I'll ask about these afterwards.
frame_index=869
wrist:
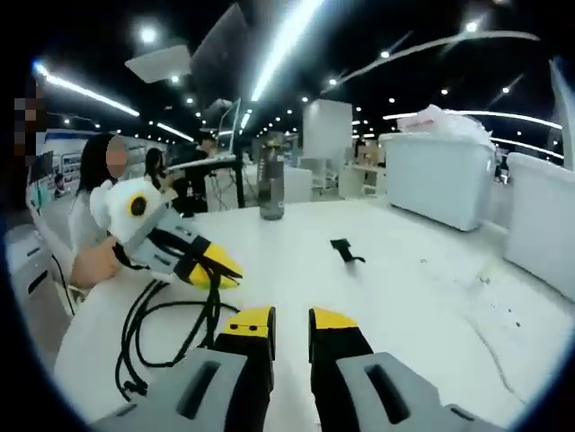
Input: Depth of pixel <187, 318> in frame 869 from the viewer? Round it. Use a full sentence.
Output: In camera coordinates, pixel <187, 318> in frame 869 has a depth of 17 centimetres.
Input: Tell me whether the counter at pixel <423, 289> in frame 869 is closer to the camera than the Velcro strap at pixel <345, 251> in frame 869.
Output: yes
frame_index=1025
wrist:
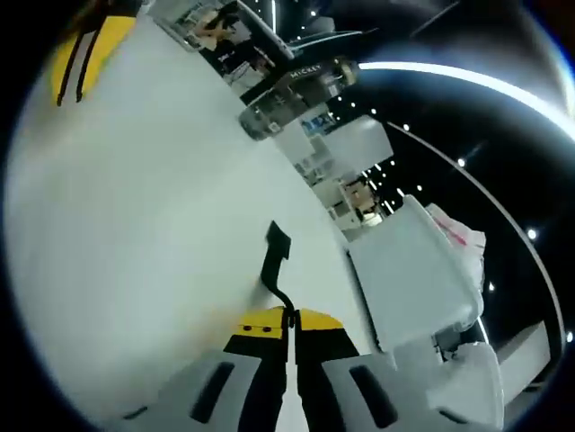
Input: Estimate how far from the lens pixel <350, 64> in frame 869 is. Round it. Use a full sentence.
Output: Pixel <350, 64> in frame 869 sits 283 centimetres from the camera.
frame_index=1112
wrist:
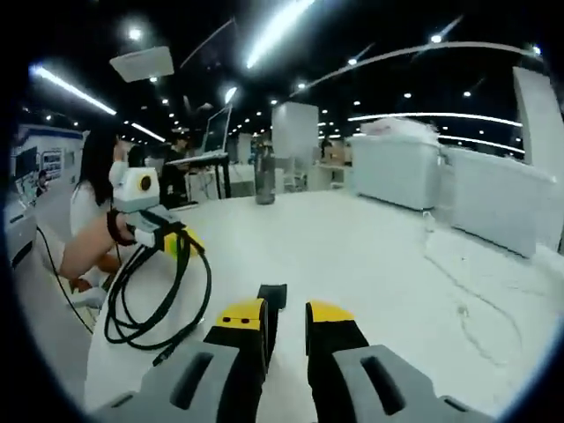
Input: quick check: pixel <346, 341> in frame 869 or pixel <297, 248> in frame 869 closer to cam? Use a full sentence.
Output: Checking pixel <346, 341> in frame 869 against pixel <297, 248> in frame 869, the one with less depth is pixel <346, 341> in frame 869.
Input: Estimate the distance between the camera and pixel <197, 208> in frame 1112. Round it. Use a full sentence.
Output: The distance from the camera to pixel <197, 208> in frame 1112 comes out to 59 centimetres.
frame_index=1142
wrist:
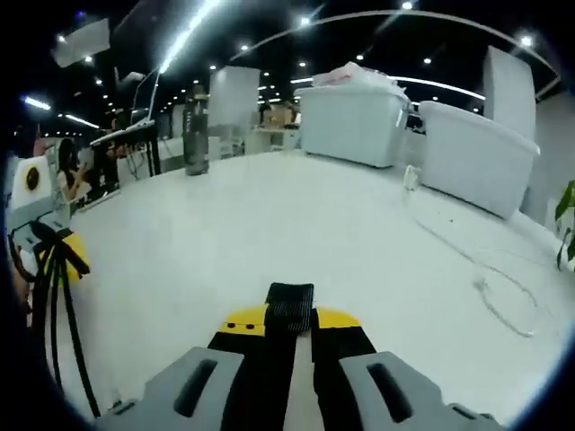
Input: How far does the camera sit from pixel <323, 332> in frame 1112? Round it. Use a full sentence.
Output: In camera coordinates, pixel <323, 332> in frame 1112 has a depth of 7 centimetres.
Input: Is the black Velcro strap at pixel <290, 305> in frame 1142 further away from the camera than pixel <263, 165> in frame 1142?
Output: no
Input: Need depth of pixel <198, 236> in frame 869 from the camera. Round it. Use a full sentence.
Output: Pixel <198, 236> in frame 869 is at a depth of 20 centimetres.
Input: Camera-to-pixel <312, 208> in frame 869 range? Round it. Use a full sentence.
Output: The camera sees pixel <312, 208> in frame 869 at a depth of 63 centimetres.
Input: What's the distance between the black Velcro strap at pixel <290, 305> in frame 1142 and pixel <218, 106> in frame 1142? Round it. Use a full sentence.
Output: The actual distance between the black Velcro strap at pixel <290, 305> in frame 1142 and pixel <218, 106> in frame 1142 is close to 516 centimetres.
